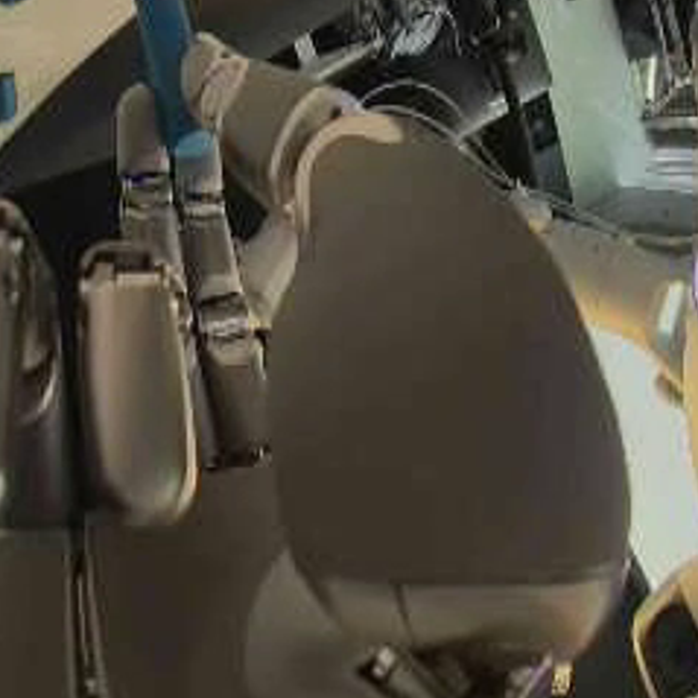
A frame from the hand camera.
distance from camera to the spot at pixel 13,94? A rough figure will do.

13 cm

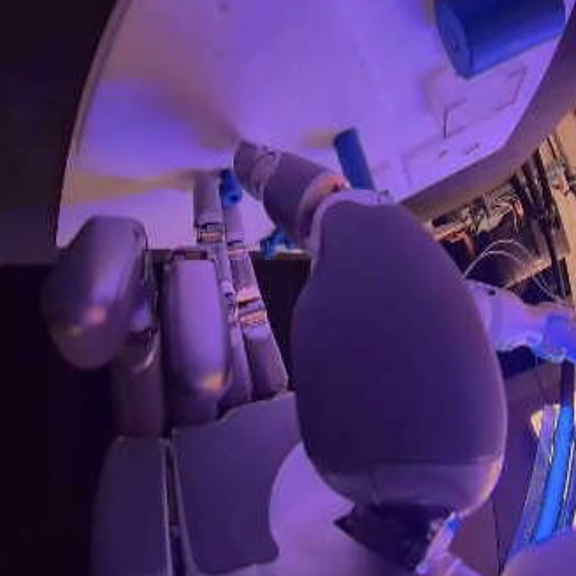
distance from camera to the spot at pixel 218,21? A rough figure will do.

6 cm

